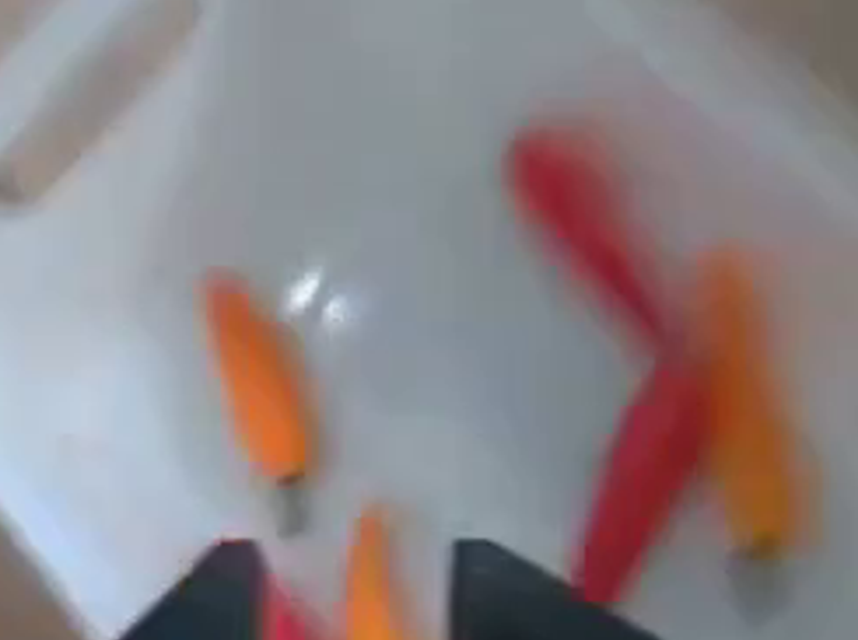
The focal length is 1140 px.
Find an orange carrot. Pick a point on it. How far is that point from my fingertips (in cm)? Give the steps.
Where the fingertips would meet: pixel (378, 587), depth ≈ 10.9 cm
Orange carrot: pixel (751, 438), depth ≈ 20.5 cm
Forward = object depth − fingertip depth = 20.5 − 10.9 = 9.6 cm
Right of the fingertips ≈ 7.7 cm
Down from the fingertips ≈ -1.0 cm
Distance = √(forward² + right² + down²) = √(9.6² + 7.7² + (-1.0)²) = 12.3 cm
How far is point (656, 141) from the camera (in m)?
0.23
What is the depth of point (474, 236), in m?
0.24
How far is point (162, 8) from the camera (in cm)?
22.8
